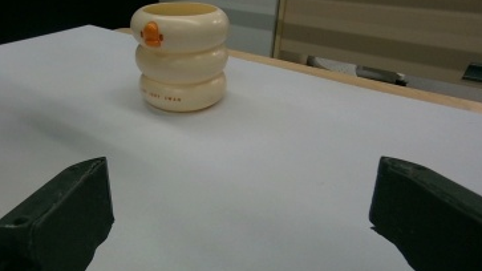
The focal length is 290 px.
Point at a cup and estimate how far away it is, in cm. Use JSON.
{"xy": [179, 28], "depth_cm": 26.7}
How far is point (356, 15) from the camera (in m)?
1.242
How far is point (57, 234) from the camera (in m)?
0.064
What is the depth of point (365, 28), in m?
1.249
